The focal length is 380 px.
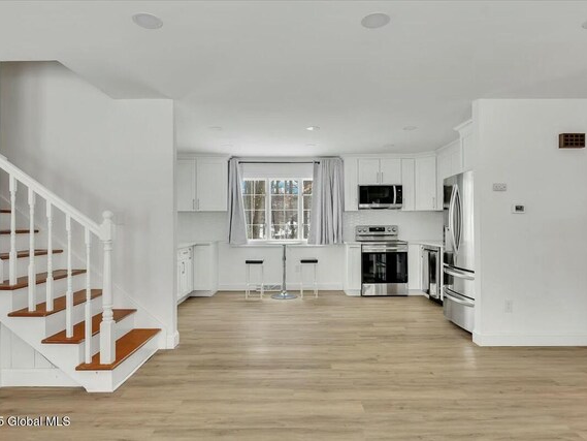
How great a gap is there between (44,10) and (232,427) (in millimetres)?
2662

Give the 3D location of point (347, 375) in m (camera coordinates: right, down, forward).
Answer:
(0.43, 1.24, 3.05)

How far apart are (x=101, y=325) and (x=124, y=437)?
0.85m

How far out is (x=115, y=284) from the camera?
3681mm

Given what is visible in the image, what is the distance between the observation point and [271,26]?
2.36m

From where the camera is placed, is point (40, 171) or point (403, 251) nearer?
point (40, 171)

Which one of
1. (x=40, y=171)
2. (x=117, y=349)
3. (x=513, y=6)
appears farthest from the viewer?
(x=40, y=171)

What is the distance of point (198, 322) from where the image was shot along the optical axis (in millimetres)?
4712

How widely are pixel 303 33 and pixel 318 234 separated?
4.61 metres

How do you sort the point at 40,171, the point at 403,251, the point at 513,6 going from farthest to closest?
the point at 403,251 > the point at 40,171 > the point at 513,6

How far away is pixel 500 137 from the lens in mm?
3821

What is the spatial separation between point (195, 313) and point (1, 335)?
2536 millimetres

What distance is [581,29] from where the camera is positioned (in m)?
2.41

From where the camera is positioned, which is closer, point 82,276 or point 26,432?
point 26,432

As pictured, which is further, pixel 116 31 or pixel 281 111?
pixel 281 111

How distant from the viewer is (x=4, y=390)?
9.12 feet

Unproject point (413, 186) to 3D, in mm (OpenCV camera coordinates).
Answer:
(2108, -600, 6694)

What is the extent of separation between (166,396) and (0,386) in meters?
1.30

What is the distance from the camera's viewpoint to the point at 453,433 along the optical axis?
86.2 inches

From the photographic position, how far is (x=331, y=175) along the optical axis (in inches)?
270

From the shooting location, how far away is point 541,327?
377cm

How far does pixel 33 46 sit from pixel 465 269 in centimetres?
434

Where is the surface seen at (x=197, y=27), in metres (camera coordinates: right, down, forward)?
(-0.60, -1.20, 2.38)
